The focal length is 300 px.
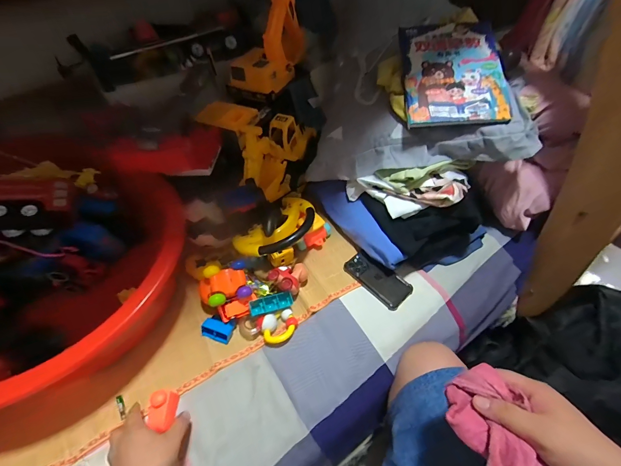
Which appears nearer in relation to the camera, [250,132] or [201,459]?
[201,459]

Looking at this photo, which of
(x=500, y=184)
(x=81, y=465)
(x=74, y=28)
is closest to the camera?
(x=81, y=465)

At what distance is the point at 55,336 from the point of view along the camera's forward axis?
0.619 m

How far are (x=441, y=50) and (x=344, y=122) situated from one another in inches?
10.06

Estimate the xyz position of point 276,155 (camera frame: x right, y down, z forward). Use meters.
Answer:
(-0.089, -0.205, 0.801)

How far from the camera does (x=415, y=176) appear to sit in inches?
24.15

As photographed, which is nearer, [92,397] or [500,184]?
[92,397]

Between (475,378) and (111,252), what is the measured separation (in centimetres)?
75.0

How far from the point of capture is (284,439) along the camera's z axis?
53.0 cm

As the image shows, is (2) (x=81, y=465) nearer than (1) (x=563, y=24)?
Yes

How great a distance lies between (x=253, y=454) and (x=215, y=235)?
437mm

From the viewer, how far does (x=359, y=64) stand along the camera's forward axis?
2.670 feet

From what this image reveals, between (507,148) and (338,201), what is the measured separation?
0.363 m

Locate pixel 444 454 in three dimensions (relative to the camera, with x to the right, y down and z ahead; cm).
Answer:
(19.6, 32.2, 44.4)

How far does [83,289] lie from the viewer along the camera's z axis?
65.6cm

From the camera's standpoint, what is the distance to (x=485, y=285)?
72.9 cm

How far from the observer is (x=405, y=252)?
63.4 cm

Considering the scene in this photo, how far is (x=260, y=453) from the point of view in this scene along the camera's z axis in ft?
1.710

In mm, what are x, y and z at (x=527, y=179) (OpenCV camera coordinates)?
(472, -116, 663)

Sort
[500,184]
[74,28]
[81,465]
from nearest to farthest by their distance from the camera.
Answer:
[81,465] → [500,184] → [74,28]

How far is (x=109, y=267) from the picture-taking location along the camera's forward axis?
698 mm

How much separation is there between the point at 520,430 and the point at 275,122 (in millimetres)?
741

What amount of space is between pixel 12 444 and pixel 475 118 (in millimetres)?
976
